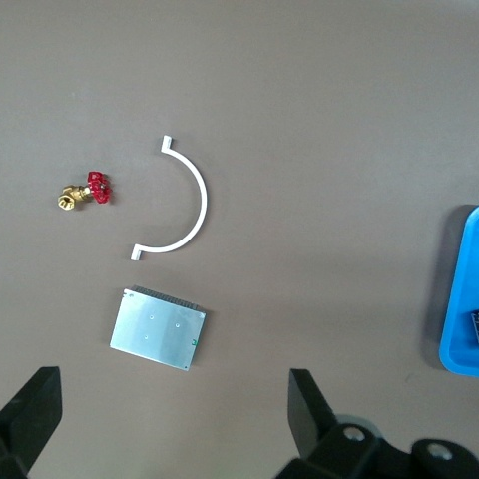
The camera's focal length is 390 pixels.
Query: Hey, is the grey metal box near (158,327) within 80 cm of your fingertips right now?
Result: Yes.
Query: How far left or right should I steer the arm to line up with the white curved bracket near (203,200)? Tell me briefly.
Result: 1.6 cm to the right, more or less.
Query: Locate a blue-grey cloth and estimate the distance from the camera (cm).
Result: I can't spot any blue-grey cloth.
